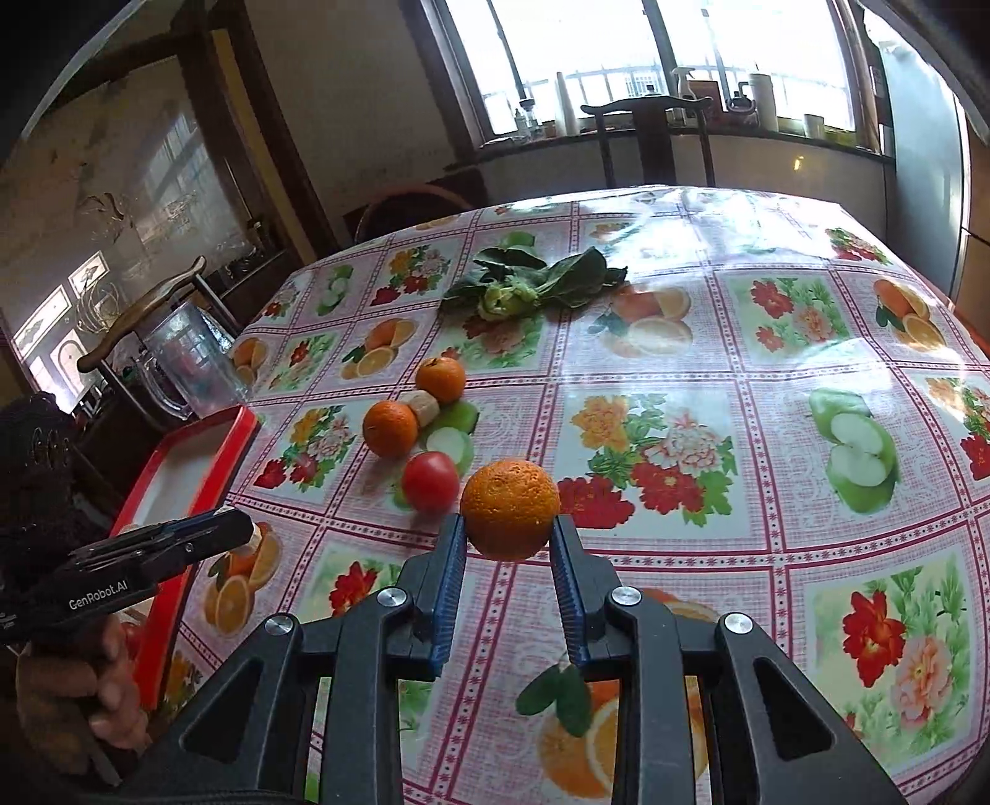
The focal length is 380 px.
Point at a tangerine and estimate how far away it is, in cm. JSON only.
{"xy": [510, 501], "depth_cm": 11.9}
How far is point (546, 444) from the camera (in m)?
0.214
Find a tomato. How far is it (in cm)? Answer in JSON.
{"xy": [431, 482], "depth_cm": 18.6}
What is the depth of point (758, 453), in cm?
16.5
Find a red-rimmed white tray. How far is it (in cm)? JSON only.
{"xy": [187, 474], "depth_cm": 31.5}
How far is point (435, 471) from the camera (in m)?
0.187
